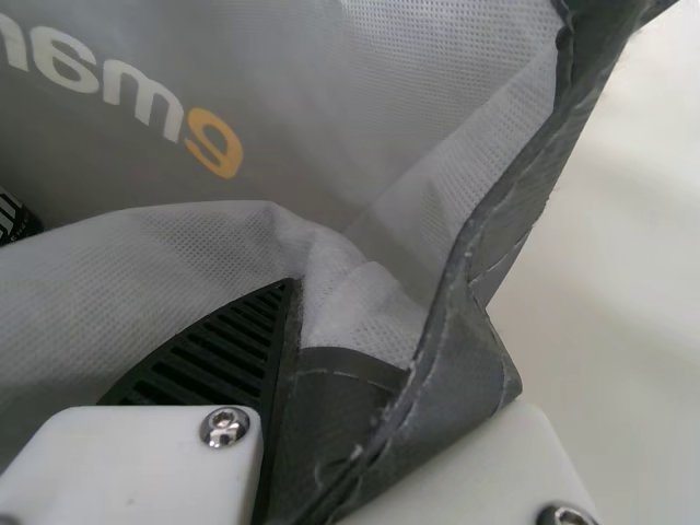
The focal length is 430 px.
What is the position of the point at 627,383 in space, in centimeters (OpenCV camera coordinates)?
(16.4, 7.2, 25.2)

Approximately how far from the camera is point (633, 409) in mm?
246

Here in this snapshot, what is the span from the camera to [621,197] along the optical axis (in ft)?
1.021

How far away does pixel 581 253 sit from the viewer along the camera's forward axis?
0.292m

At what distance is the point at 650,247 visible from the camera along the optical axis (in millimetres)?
291

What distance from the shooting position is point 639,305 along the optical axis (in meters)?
0.273

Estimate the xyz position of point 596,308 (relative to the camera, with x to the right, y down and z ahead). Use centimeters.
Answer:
(15.8, 3.0, 27.4)

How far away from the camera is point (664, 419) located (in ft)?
0.796

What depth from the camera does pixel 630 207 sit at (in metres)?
0.307

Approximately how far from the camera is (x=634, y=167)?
323 mm

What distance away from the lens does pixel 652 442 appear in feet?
0.780

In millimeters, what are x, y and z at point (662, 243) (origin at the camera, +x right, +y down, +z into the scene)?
(214, -13, 292)
